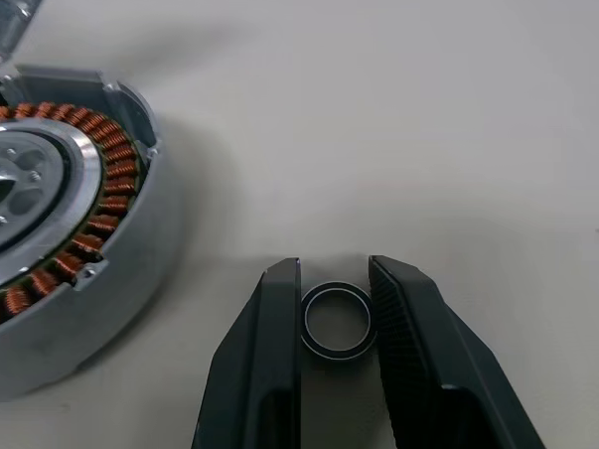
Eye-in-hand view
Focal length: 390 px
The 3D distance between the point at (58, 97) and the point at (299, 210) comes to 8.2 cm.
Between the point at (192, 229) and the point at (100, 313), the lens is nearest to the point at (100, 313).
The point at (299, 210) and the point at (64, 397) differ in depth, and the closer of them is the point at (64, 397).
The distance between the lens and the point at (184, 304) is 10.3 cm.
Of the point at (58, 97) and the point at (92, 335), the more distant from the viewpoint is the point at (58, 97).
